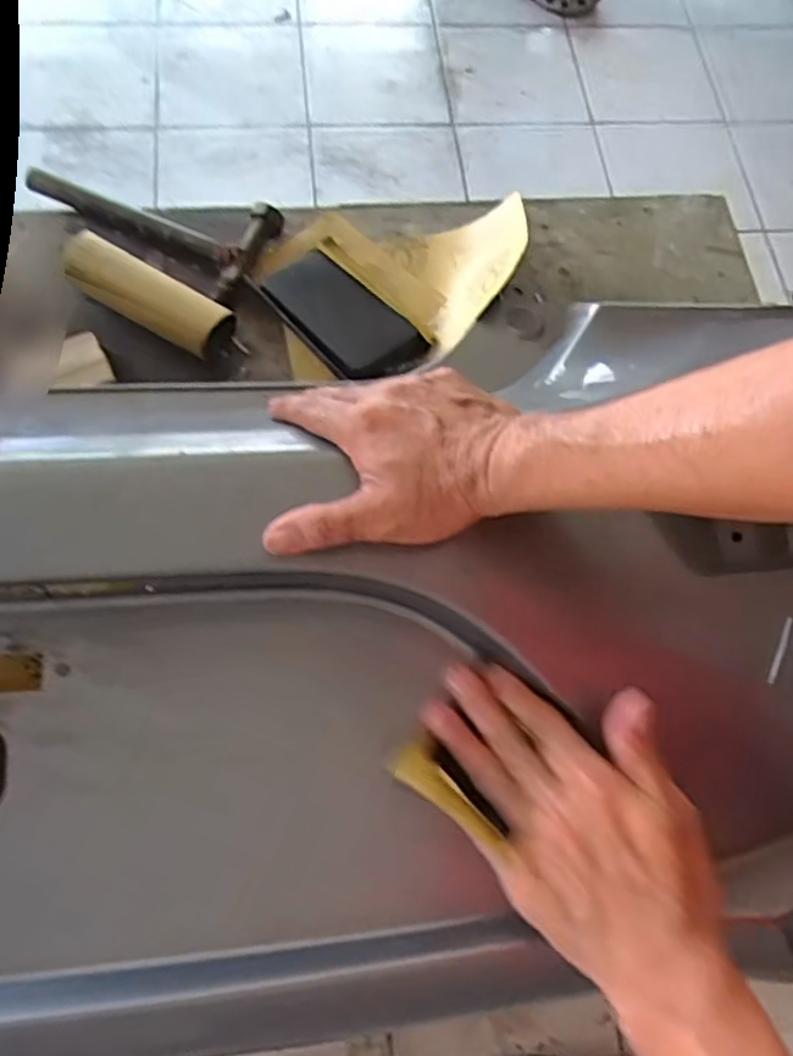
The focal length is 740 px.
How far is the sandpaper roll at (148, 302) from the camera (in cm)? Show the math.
Opposite edges: (62, 249), (225, 340)
Real size across the view ≈ 15.1 cm
Size in the image = √((225 − 62)² + (340 − 249)²) = 187 px
Depth = focal length × real size / size in the image = 740 × 15.1 / 187 = 59.8 cm
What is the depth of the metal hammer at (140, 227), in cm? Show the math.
Opposite edges: (30, 167), (238, 289)
Real size across the view ≈ 20.9 cm
Size in the image = √((238 − 30)² + (289 − 167)²) = 241 px
Depth = focal length × real size / size in the image = 740 × 20.9 / 241 = 64.2 cm
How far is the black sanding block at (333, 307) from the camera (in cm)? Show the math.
Opposite edges: (290, 263), (399, 373)
Real size across the view ≈ 12.7 cm
Size in the image = √((399 − 290)² + (373 − 263)²) = 155 px
Depth = focal length × real size / size in the image = 740 × 12.7 / 155 = 60.6 cm
